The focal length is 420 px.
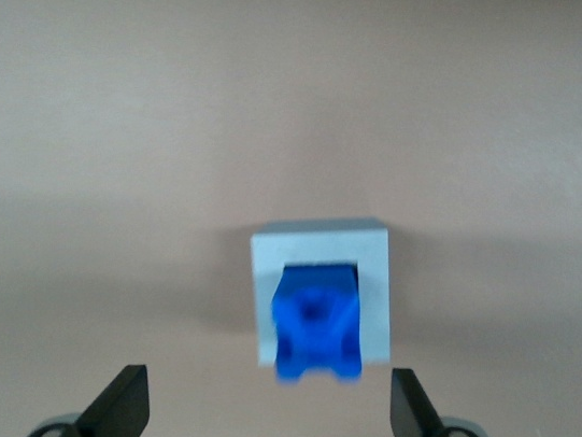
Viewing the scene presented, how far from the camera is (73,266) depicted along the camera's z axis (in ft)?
1.20

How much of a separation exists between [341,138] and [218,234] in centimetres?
13.0

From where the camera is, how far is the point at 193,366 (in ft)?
1.21

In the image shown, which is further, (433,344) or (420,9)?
(433,344)

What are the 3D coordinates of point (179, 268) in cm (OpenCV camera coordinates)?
(-9.6, 4.3, 36.0)

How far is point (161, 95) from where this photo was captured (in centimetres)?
34.5

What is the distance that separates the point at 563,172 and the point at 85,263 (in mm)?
409

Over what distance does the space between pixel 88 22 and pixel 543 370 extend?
0.48 meters

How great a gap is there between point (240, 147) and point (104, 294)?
0.18 metres

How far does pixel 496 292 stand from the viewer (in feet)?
1.12

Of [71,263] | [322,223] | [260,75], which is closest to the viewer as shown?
[322,223]

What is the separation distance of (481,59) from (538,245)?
6.26 inches

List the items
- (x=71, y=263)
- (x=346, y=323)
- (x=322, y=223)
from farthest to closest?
1. (x=71, y=263)
2. (x=322, y=223)
3. (x=346, y=323)

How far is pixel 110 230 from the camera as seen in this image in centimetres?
36.0

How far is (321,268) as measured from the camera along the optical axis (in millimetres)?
266

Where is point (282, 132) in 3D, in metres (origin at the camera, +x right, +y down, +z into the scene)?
(-0.007, -0.070, 0.341)

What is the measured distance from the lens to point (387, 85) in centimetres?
33.2

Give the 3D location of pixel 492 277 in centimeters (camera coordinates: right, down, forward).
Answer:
(16.9, 4.9, 34.1)

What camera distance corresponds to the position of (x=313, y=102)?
337 millimetres

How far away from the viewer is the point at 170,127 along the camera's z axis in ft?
1.14

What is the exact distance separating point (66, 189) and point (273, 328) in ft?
0.73

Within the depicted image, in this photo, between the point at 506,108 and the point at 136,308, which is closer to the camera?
the point at 506,108
